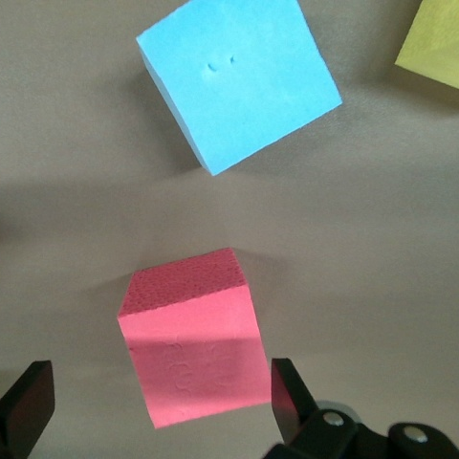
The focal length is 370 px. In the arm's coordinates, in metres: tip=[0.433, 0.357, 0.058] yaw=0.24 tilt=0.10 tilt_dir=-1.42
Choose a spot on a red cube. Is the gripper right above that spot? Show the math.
Red cube: pixel (192, 349)
Going straight down, the gripper lands at: (163, 359)
Error right in the picture ≈ 0.013 m
Error up in the picture ≈ 0.005 m
Picture right, in the arm's axes = (cos(yaw), sin(yaw)) = (cos(0.24), sin(0.24)) = (0.971, 0.238)
Picture up, in the arm's axes = (-sin(yaw), cos(yaw)) = (-0.238, 0.971)
Move = error right · picture right + error up · picture up = 0.013 · (0.971, 0.238) + 0.005 · (-0.238, 0.971) = (0.011, 0.008) m
New position = tip + move = (0.433, 0.357) + (0.011, 0.008) = (0.444, 0.365) m
Distance to move = √(0.011² + 0.008²) = 0.014 m
Lined up (within 0.02 m)? 0.014 < 0.02, so yes
